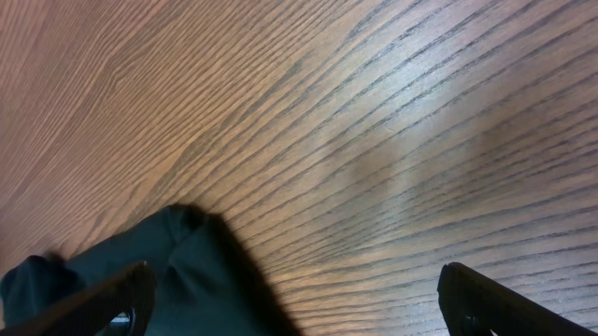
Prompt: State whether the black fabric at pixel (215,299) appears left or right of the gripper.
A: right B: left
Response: B: left

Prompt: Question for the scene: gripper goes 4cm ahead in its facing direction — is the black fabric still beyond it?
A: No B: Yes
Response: B: Yes

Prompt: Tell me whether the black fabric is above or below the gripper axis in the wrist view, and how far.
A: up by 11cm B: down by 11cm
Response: B: down by 11cm

